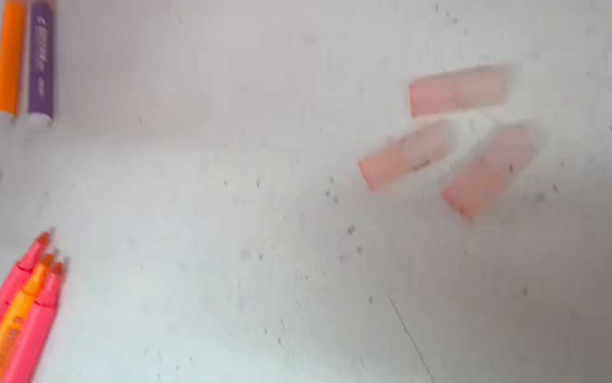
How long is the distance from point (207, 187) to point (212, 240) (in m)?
0.029

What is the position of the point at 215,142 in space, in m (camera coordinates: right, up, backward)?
(-0.054, 0.026, -0.241)

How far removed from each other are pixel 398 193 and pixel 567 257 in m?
0.066

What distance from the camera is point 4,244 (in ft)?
0.903

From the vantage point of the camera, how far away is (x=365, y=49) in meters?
0.226

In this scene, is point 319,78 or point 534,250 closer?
point 534,250

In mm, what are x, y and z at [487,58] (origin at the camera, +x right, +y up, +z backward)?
(78, 56, -208)

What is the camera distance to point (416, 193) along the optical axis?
0.670ft

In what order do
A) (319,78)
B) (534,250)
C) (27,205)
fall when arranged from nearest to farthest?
(534,250), (319,78), (27,205)

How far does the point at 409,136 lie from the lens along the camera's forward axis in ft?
0.686

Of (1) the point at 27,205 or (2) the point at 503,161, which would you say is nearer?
(2) the point at 503,161

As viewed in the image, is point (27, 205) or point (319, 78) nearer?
point (319, 78)

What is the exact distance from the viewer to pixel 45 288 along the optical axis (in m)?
0.244

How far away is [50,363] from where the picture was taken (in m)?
0.242

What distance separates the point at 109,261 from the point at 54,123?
11.5cm

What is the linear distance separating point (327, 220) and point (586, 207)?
101 millimetres

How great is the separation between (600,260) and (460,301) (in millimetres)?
50

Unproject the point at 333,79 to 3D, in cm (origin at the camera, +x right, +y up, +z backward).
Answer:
(1.2, 5.5, -22.8)

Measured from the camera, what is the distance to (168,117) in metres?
0.255

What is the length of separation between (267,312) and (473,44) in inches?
5.98

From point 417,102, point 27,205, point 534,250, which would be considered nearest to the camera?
point 534,250

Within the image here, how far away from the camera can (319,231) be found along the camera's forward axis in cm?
21.3

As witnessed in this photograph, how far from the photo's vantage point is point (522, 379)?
0.179 m
